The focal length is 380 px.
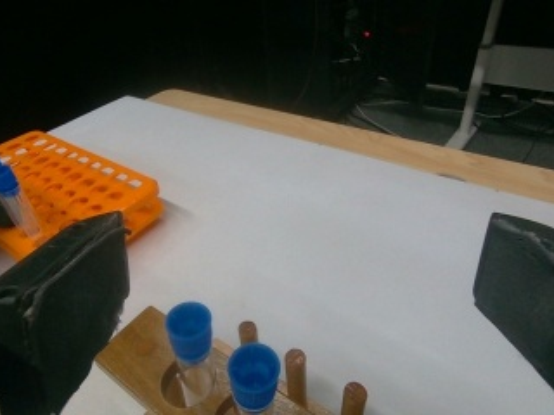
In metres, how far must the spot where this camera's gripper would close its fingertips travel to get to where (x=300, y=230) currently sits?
0.238

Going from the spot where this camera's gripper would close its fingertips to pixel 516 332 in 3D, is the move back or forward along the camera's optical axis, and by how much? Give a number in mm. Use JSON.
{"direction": "back", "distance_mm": 34}

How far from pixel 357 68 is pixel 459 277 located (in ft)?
5.883

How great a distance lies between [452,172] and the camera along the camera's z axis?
0.440m

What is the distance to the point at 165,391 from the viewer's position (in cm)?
15.2

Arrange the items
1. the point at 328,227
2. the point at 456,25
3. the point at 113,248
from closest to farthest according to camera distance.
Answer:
the point at 113,248
the point at 328,227
the point at 456,25

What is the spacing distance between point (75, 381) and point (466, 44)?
2.201 meters

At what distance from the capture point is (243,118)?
1.965 ft

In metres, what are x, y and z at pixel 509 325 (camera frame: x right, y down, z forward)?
(0.049, 0.025, 0.080)

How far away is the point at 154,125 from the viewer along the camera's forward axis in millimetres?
554

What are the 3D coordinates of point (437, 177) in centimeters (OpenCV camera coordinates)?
(16.8, -3.2, 40.0)

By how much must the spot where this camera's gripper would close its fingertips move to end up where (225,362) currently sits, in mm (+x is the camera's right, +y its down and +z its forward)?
(-27, 59, 48)

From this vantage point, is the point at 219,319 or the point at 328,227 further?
the point at 328,227

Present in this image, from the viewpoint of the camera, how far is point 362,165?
42.9cm

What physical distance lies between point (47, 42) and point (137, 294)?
3.640 ft

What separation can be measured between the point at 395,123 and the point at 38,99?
1.486m

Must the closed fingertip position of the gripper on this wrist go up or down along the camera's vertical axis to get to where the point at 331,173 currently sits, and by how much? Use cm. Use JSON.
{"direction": "up", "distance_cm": 4.6}

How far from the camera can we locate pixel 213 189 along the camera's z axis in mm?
414

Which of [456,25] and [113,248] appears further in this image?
[456,25]

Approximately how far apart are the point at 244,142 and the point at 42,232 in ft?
0.877

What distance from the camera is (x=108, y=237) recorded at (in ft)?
0.250

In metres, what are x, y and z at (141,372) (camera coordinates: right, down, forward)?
(-0.058, 0.071, 0.158)

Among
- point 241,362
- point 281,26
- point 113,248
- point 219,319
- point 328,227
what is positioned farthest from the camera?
point 281,26

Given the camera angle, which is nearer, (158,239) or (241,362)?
(241,362)

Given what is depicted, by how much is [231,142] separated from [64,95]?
37.53 inches

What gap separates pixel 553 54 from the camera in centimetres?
134.6

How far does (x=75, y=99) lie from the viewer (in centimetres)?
120.3
